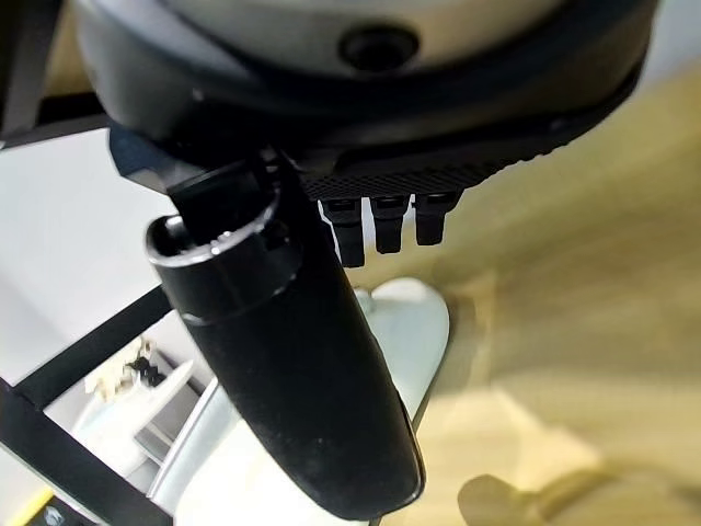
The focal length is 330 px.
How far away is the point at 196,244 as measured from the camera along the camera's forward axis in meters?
0.060

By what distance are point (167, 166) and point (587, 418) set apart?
180mm

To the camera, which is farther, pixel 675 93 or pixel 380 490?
pixel 675 93

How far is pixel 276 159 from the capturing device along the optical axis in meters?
0.059

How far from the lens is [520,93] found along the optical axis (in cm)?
4.8

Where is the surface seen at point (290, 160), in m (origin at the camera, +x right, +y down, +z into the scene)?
(-0.011, -0.020, 0.061)

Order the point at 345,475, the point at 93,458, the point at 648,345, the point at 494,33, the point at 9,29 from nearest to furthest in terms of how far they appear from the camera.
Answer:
the point at 494,33 < the point at 345,475 < the point at 9,29 < the point at 648,345 < the point at 93,458

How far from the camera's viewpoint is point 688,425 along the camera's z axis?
0.118 meters

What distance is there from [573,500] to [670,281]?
0.121 meters

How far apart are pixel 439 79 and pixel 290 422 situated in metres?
0.066

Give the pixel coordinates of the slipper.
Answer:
(411,328)

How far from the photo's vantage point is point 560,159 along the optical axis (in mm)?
200

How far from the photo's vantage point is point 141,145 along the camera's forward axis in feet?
0.186

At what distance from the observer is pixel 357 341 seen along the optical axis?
69 millimetres

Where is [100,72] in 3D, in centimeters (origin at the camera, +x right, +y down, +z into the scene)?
(-3.8, -3.0, 5.0)

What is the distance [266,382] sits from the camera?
0.205ft

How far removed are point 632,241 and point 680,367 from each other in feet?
0.284
